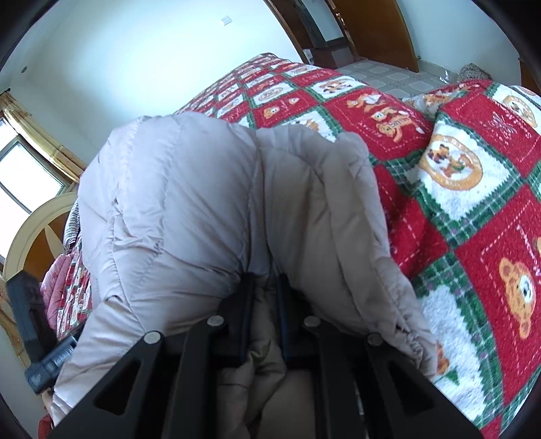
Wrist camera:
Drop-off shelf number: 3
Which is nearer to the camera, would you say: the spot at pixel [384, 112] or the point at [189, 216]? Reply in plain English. The point at [189, 216] is in front.
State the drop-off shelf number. 3
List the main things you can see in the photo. A bunched-up pale grey-purple cloth, a patterned bedspread, dark gripper fingers, a wall, a window and a doorway.
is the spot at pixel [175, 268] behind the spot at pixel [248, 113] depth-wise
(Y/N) N
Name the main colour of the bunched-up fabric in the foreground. Pale greyish purple
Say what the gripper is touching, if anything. The pale bunched-up fabric
